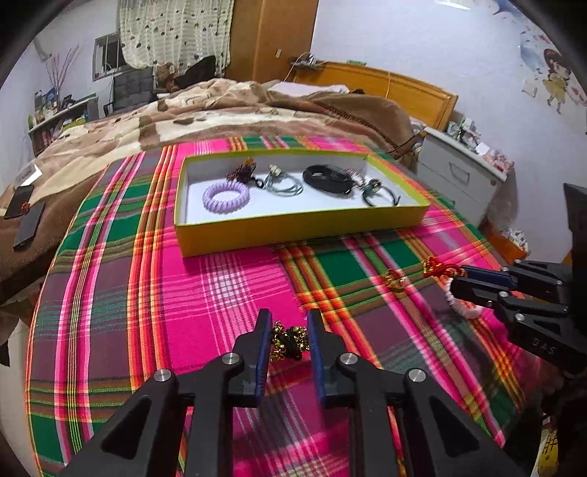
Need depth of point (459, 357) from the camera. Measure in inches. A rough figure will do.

Looks like 5 inches.

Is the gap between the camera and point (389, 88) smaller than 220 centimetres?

Yes

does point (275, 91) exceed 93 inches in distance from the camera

No

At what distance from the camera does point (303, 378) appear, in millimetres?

Approximately 121 millimetres.

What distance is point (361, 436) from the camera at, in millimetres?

41 millimetres or so.

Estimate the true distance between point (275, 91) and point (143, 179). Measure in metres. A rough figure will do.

About 1.43 metres apart.

